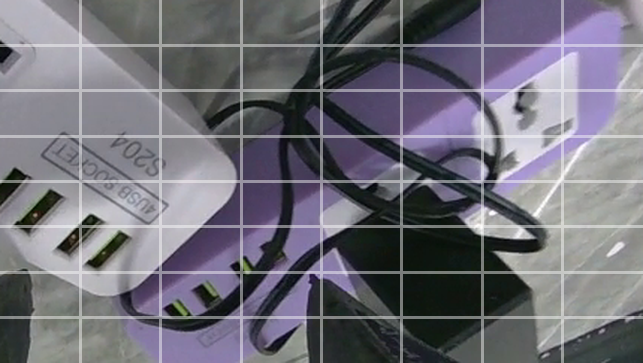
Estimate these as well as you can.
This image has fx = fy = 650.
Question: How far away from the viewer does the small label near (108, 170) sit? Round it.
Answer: 0.14 m

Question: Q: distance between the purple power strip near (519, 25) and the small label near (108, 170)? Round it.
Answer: 0.12 m

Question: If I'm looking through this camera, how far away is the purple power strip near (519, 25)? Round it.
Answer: 0.19 m

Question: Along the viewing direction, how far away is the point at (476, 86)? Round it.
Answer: 0.18 m

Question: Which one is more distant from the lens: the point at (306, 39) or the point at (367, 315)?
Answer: The point at (306, 39)

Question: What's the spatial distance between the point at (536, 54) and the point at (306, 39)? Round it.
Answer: 0.06 m

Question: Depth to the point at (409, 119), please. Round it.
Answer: 0.18 m

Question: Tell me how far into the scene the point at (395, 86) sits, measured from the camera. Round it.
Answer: 0.19 m

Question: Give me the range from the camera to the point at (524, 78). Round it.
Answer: 0.19 m

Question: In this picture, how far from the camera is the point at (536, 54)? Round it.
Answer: 0.18 m

